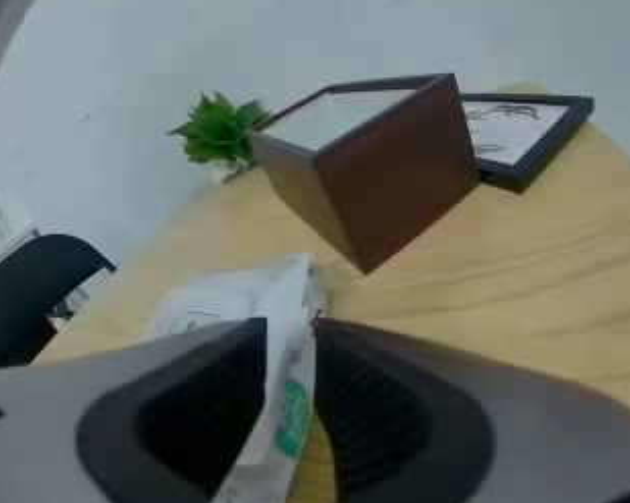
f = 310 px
I'd like the distance from the camera to the point at 333,251. Tell me briefly.
Roughly 26.7 cm from the viewpoint.
Give the depth of the point at 11,139 relative to the camera. Tell me briefly.
It's roughly 81.8 cm from the lens.
Estimate how far from the lens the point at 482,172 is. Tell me briefly.
Estimated at 23.9 cm.
Taking the point at 423,174 as the closer one, how much farther is the point at 469,11? Tell me briefly.
Just about 9.2 cm.
Tell me how far into the scene the point at 404,131 sits, measured from the camera. Tell me briefly.
Estimated at 19.2 cm.
How much distance separates the camera from the point at 353,304? Tell me briefly.
Looks like 21.5 cm.
